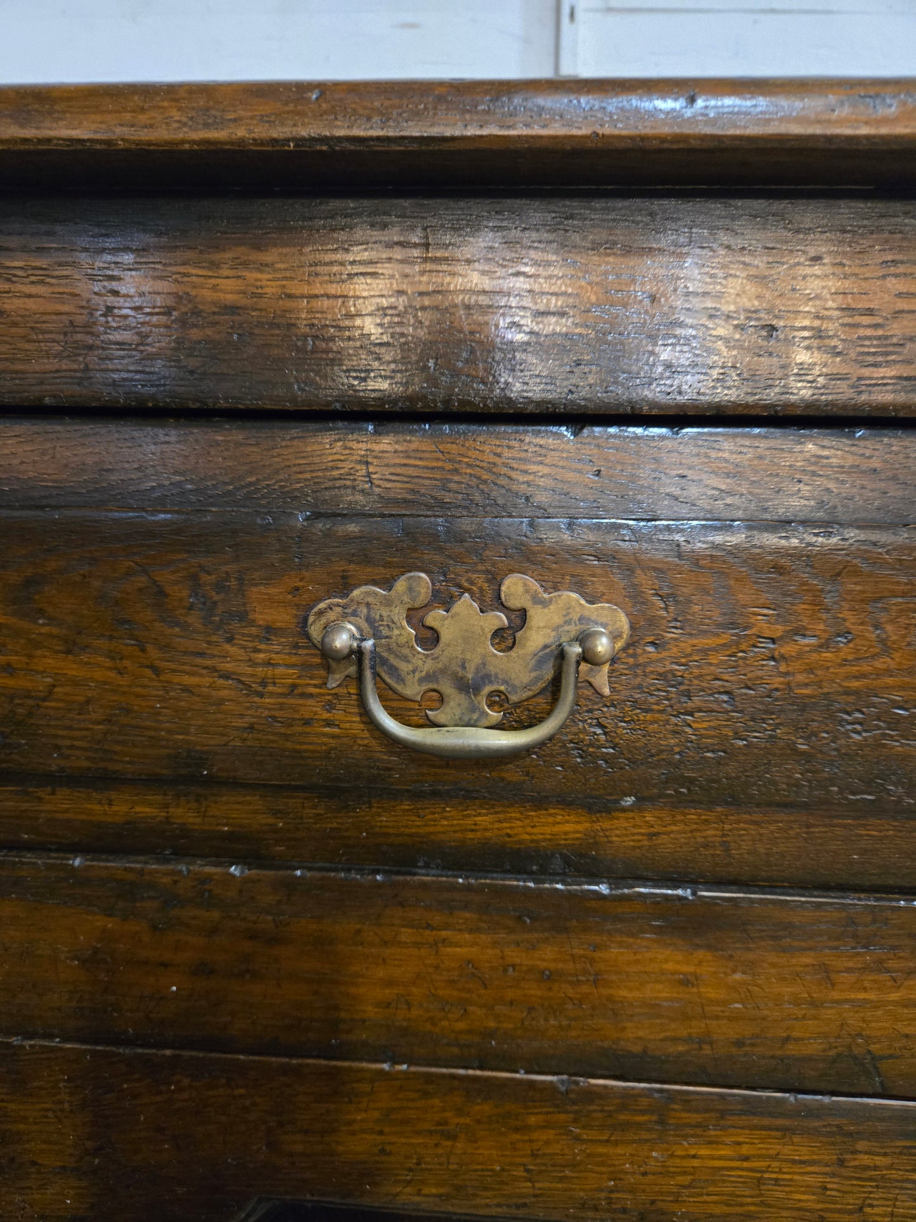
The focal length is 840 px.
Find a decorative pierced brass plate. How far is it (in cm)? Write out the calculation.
Position in the image: (466, 656)
Endpoints: (310, 639), (611, 659)
Span in the image = √((611 − 310)² + (659 − 639)²) = 302 px
Actual span ≈ 10.1 cm
Depth = focal length × actual span ÷ span in the image = 840 × 10.1 ÷ 302 = 28.1 cm
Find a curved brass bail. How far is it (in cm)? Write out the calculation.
Position in the image: (469, 735)
Endpoints: (369, 715), (567, 715)
Span in the image = 567 − 369 = 198 px
Actual span ≈ 6.5 cm
Depth = focal length × actual span ÷ span in the image = 840 × 6.5 ÷ 198 = 27.6 cm
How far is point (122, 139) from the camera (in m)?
0.26
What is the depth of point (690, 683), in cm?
28.1
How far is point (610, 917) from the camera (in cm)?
29.4
